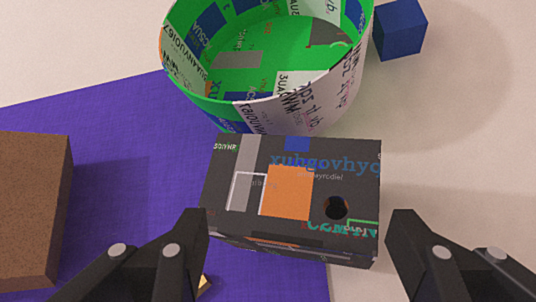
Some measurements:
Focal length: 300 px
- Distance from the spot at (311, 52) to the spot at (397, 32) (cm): 7
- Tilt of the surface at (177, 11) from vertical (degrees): 4
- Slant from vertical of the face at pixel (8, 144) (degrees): 51
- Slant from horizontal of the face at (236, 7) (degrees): 86
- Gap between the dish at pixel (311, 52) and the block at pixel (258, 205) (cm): 2
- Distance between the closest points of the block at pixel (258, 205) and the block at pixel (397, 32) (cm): 10
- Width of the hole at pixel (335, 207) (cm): 1
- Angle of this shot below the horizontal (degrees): 61
